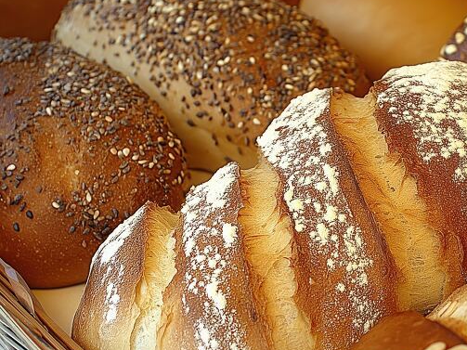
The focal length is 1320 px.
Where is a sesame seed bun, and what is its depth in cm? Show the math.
Pixel: (207, 54)
Edges: (62, 12), (363, 90)
Span in pixels = √((363 − 62)² + (90 − 12)²) = 311 px
Actual span ≈ 11.4 cm
Distance from the camera = focal length × actual span / span in pixels = 1320 × 11.4 / 311 = 48.4 cm
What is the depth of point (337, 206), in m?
0.391
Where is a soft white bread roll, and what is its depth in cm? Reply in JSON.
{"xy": [315, 240], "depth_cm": 38.8}
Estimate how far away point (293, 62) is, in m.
0.475
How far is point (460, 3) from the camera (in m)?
0.513
